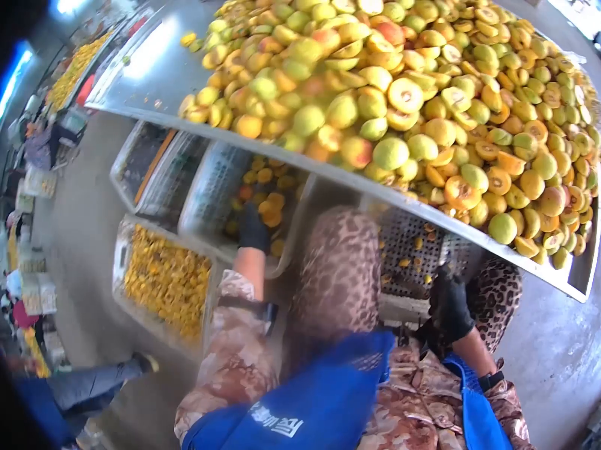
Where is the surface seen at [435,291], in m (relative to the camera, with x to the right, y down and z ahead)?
(0.274, 0.140, 0.403)

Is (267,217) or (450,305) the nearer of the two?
(450,305)

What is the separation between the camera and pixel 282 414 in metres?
0.14

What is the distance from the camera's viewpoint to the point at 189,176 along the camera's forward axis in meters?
0.94

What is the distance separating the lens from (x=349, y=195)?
68.4 cm

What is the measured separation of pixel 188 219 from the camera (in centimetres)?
64.6

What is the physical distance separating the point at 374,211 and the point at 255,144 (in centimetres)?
50.8

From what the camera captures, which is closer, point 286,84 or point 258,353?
point 258,353

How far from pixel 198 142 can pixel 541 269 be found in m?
1.14

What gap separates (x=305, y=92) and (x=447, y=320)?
529 mm

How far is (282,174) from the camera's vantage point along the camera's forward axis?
2.813ft

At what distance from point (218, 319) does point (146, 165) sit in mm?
749

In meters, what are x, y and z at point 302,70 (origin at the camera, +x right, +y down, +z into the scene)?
(-0.005, -0.288, 0.361)

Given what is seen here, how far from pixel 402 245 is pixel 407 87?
1.857 ft

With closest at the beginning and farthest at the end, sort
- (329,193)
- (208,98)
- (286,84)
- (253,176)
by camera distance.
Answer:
(286,84), (208,98), (329,193), (253,176)

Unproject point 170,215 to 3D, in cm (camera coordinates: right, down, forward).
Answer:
(-58.9, -4.3, 91.8)

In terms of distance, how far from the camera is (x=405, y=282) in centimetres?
73.5

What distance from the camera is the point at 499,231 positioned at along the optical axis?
0.30 m

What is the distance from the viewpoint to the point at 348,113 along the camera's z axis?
362mm

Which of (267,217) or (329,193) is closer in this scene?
(267,217)

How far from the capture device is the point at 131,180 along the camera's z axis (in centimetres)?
71.6

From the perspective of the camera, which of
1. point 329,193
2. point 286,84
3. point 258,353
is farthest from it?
point 329,193

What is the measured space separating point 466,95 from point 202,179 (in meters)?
0.72
